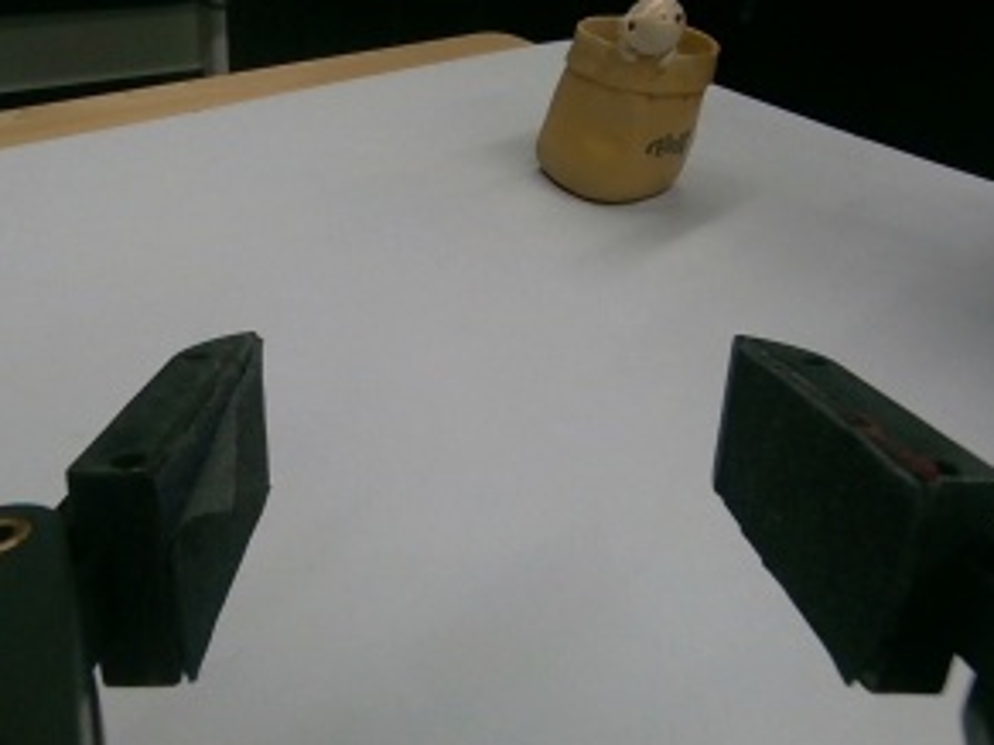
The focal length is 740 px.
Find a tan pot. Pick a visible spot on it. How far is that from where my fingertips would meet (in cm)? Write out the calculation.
Where the fingertips would meet: at (487, 394), depth ≈ 11.2 cm
Tan pot: at (619, 131), depth ≈ 36.6 cm
Forward = object depth - fingertip depth = 36.6 - 11.2 = 25.4 cm
Right of the fingertips ≈ 9.0 cm
Down from the fingertips ≈ -11.5 cm
Straight-line distance = sqrt(forward^2 + right^2 + down^2) = sqrt(25.4^2 + 9.0^2 + (-11.5)^2) = 29.3 cm
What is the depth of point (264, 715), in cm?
16.4
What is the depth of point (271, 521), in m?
0.21
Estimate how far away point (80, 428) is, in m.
0.23
